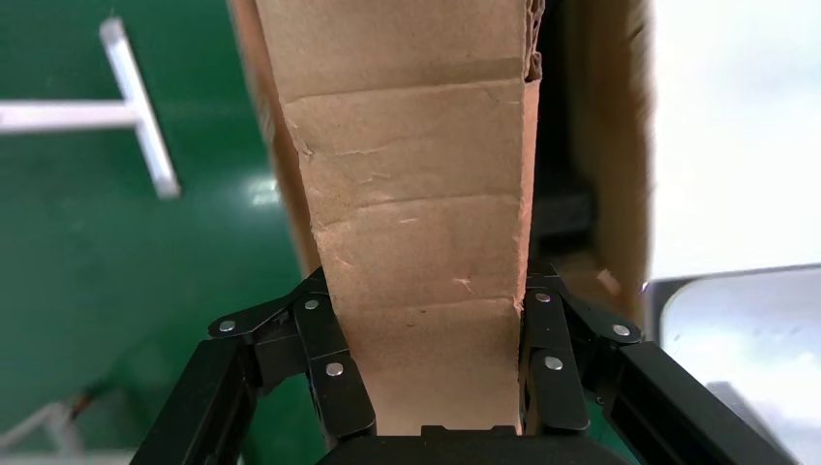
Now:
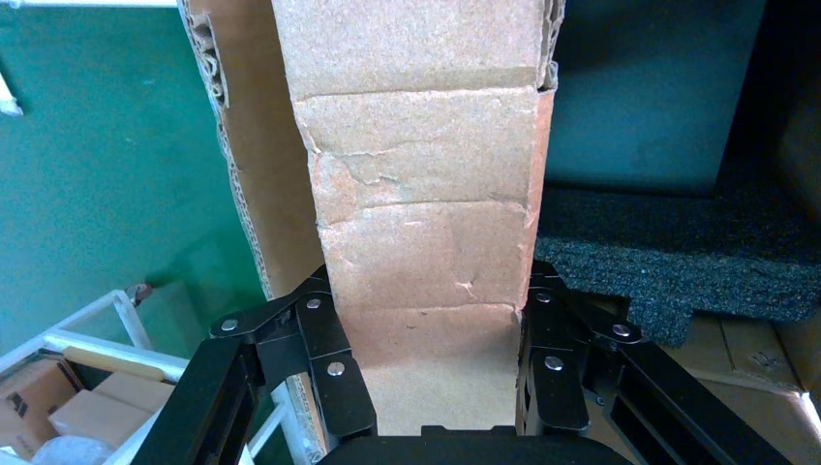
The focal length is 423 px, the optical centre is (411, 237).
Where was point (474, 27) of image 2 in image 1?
moved
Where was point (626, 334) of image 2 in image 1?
on the gripper
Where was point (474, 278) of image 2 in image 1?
moved
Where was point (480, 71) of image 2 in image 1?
moved
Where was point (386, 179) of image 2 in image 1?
moved
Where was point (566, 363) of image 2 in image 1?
on the gripper
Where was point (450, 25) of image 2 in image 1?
moved
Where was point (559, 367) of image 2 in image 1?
on the gripper
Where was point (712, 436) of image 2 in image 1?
on the gripper
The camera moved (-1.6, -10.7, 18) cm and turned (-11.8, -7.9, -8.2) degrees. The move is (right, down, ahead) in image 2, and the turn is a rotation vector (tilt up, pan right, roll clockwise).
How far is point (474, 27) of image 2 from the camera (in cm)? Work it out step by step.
Same point in image 1: it moved, so can't triangulate
Depth: about 8.6 cm
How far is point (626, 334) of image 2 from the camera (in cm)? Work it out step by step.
Same point in image 1: it moves with the camera, so can't triangulate
Depth: about 11.0 cm
